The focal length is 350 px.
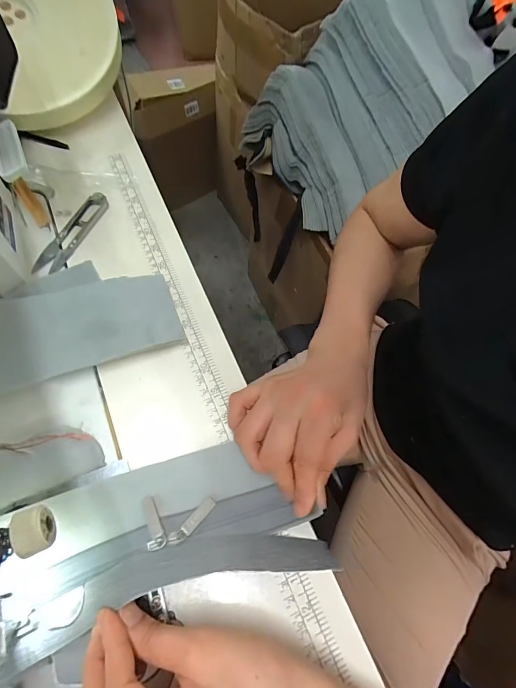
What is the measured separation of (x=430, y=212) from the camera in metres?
0.276

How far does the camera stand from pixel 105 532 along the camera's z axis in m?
0.258

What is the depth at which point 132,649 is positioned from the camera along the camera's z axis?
0.202 meters

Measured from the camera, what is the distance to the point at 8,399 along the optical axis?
0.952ft

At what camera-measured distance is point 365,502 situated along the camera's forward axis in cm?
48.8

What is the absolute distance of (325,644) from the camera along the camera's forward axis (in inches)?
9.64

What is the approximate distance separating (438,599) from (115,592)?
0.379 m

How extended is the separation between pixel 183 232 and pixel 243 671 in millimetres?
1125

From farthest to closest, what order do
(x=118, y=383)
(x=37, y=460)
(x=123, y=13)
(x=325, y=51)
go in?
(x=123, y=13) → (x=325, y=51) → (x=118, y=383) → (x=37, y=460)

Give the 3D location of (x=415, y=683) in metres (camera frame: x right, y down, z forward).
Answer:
(0.166, 0.358, 0.369)

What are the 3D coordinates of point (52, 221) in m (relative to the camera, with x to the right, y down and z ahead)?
(-0.226, -0.135, 0.386)

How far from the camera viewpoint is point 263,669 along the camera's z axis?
0.638ft

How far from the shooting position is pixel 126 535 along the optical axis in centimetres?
25.8

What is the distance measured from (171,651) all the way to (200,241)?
111.5 cm

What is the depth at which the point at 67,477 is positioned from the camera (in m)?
0.274

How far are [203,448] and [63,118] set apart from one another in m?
0.432

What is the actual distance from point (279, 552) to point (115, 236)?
0.345 m

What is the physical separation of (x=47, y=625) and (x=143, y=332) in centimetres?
21.8

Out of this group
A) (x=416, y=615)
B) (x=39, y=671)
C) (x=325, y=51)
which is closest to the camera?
(x=39, y=671)

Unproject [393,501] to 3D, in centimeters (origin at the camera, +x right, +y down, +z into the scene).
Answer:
(18.2, 21.2, 47.0)

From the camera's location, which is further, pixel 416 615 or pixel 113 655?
pixel 416 615

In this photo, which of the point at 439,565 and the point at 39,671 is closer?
the point at 39,671

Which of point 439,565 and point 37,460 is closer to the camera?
point 37,460
